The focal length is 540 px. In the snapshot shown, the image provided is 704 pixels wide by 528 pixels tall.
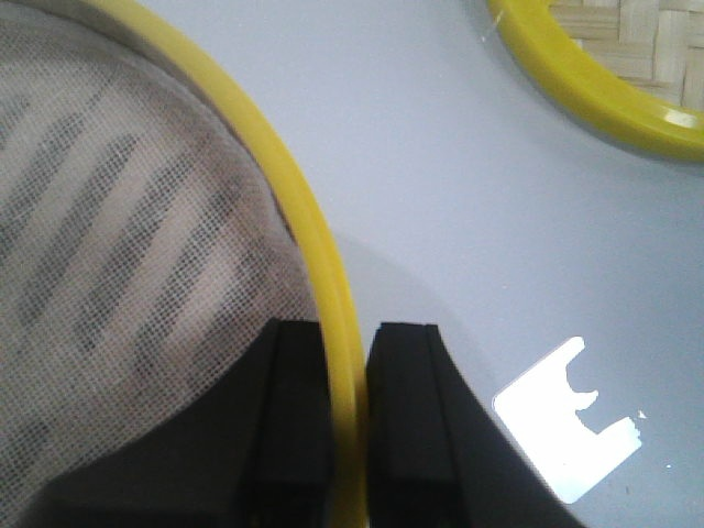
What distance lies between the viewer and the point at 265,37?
0.835 ft

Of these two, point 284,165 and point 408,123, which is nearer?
point 284,165

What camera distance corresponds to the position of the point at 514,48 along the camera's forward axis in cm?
25.2

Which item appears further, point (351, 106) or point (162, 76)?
point (351, 106)

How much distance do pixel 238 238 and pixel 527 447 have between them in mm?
157

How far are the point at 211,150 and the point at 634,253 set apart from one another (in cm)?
19.4

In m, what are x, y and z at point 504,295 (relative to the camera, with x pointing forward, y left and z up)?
(0.236, -0.066, -0.024)

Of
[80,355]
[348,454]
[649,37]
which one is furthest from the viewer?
[649,37]

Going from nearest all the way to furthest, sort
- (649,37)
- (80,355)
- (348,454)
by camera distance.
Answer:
(348,454)
(80,355)
(649,37)

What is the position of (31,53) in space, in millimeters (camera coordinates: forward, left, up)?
(148, 88, 51)

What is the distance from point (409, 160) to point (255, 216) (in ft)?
0.396

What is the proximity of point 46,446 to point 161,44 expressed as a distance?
3.96 inches

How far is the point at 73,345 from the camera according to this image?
5.45 inches

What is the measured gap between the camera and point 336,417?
0.093 m

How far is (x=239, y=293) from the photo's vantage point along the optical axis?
0.456 feet

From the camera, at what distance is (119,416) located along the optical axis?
0.442ft

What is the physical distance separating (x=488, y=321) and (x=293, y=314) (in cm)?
12.2

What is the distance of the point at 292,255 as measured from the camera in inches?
5.51

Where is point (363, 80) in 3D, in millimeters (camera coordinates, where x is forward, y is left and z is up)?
(253, -5, 74)

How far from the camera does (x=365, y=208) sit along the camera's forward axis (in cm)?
24.1

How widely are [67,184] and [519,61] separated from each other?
0.201 meters

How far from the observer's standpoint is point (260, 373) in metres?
0.091
